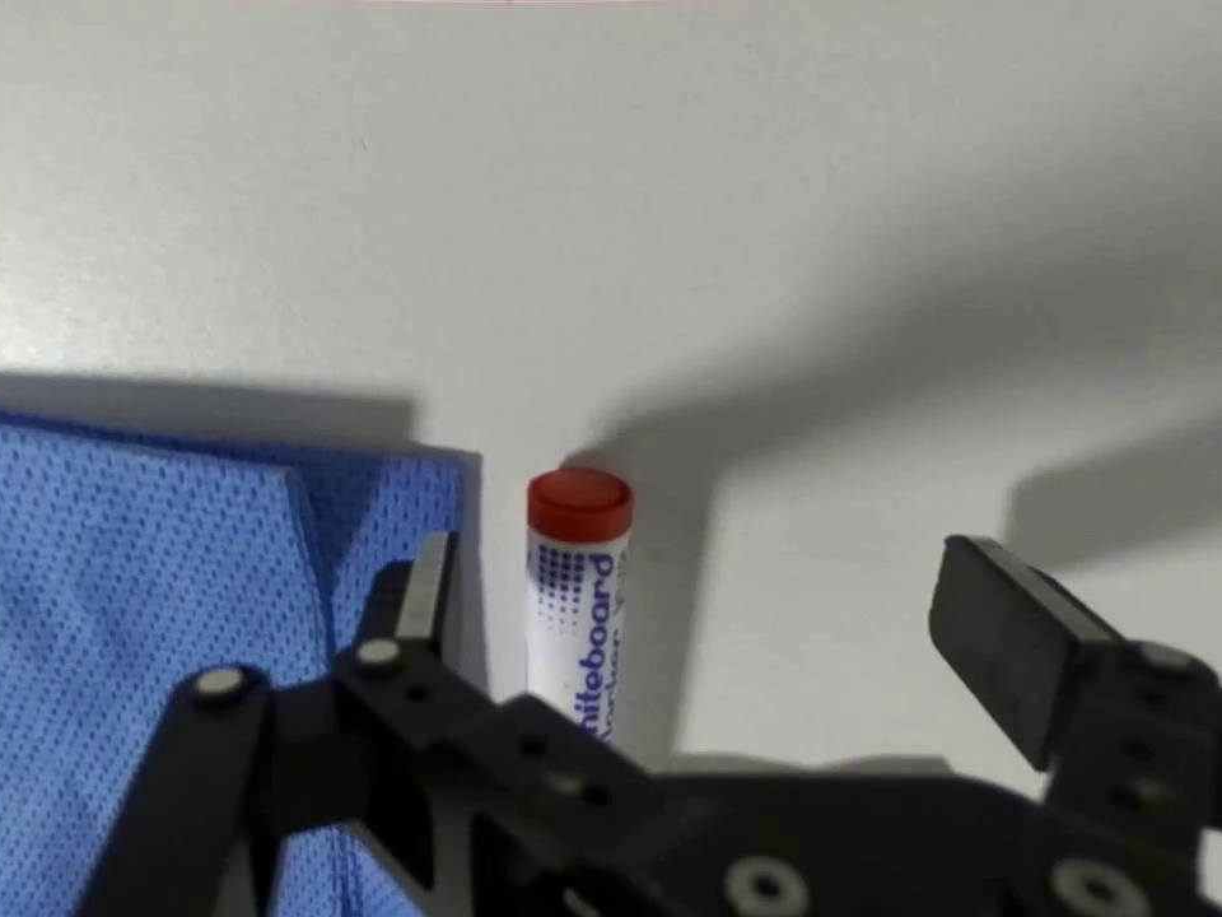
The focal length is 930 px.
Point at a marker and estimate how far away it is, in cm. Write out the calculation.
Position in the image: (577, 494)
Edge pixels: (525, 600), (623, 606)
Size in pixels = √((623 - 525)² + (606 - 600)²) = 98 px
Real size ≈ 1.9 cm
Depth = focal length · real size / size in pixels = 930 · 1.9 / 98 = 18.0 cm
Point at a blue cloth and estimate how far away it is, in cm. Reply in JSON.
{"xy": [107, 558], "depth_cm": 19.4}
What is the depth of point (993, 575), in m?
0.147
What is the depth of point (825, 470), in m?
0.177
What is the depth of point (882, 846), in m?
0.090
